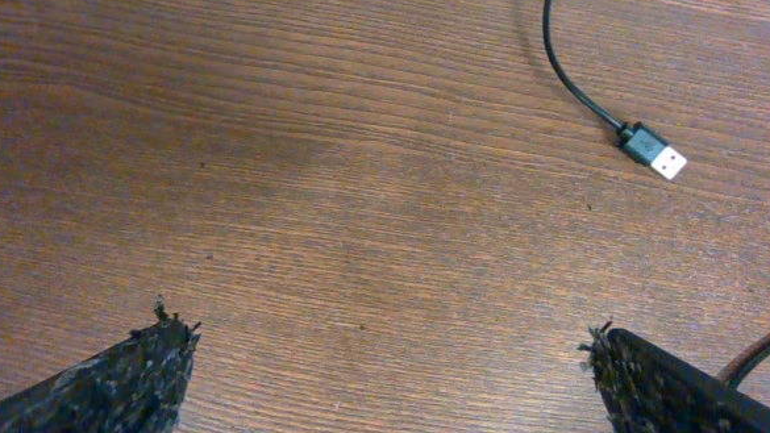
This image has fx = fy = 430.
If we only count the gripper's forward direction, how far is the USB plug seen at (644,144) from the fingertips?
12.6 cm
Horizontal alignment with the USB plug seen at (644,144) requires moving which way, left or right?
right
